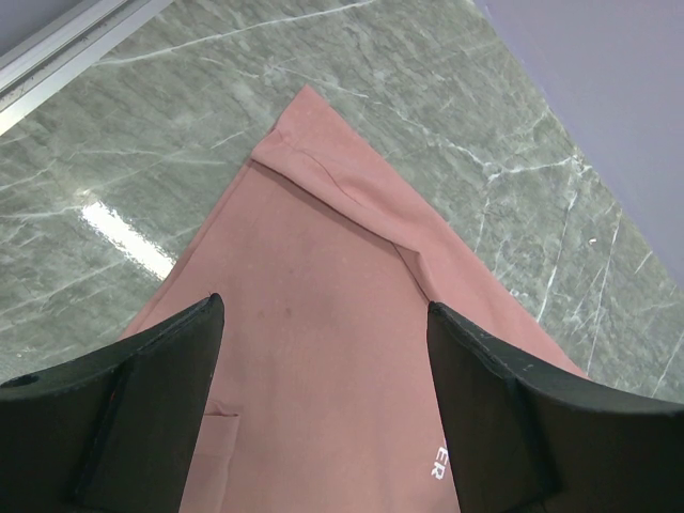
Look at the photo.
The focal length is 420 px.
How far is the spot at [630, 200] away from the spot at [533, 125] in centimeters? Leave out the unit. 19.7
What is the depth value of the spot at [270, 280] in centimeters? Leave out the unit. 32.7
For this image, determine the depth of the spot at [302, 95]. In centimeters, please. Leave out the unit. 34.7
How much distance separates the camera from the spot at [357, 39] in centimeters? Leave out the unit. 39.3
What's the range from the camera to the spot at [533, 125] in centimeters? Leave out the unit. 50.9
I need the depth offset of the spot at [630, 200] relative to the spot at [136, 90], please. In centimeters, please. Leave out the unit. 28.2
depth of the spot at [156, 376]
In centimeters, please. Leave out the unit. 9.7
